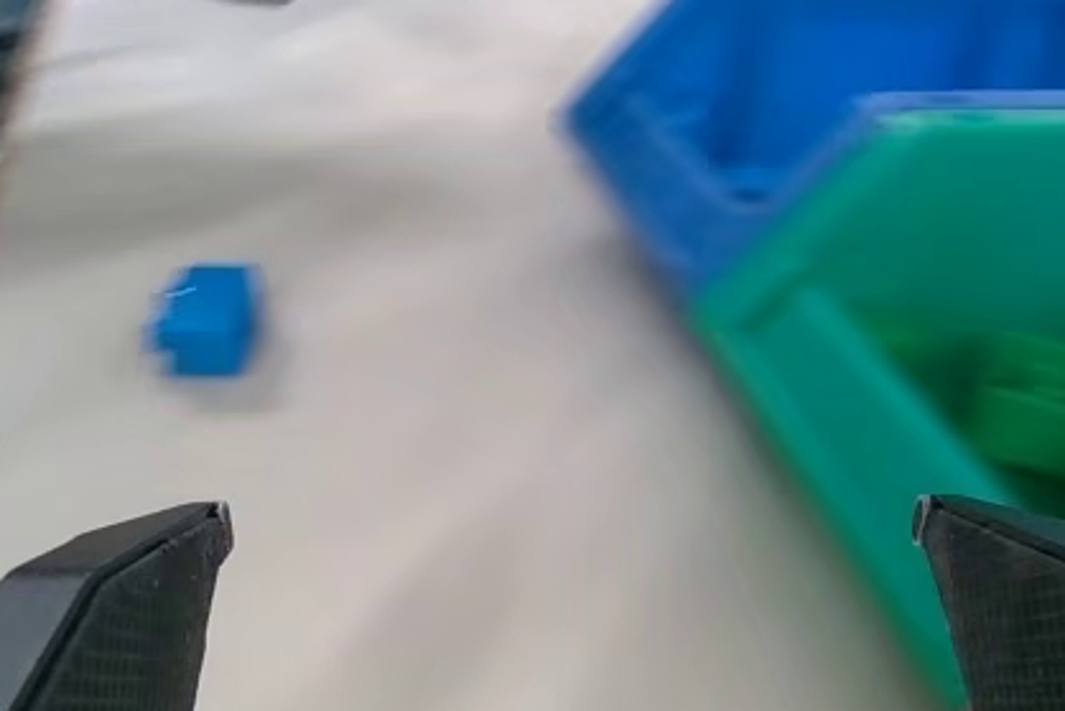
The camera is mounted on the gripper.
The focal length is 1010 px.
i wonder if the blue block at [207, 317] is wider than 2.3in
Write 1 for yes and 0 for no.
0
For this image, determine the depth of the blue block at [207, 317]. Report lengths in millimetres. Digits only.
256
